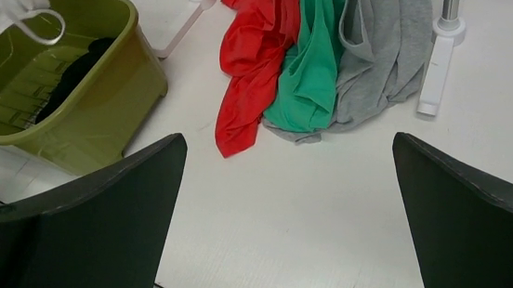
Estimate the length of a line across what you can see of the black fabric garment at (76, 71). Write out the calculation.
Real span ≈ 18.7 cm
Edges: (35, 120), (105, 38)
Span in pixels = sqrt((105 - 35)^2 + (120 - 38)^2) = 108 px
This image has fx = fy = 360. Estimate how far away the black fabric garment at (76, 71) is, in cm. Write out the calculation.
Depth = focal length * real span / span in pixels = 360 * 18.7 / 108 = 62.3 cm
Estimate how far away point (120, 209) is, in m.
0.095
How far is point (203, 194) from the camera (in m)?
0.536
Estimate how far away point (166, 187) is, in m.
0.129
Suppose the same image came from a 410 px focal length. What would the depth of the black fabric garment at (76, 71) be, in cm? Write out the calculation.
Depth = focal length * real span / span in pixels = 410 * 18.7 / 108 = 71.0 cm
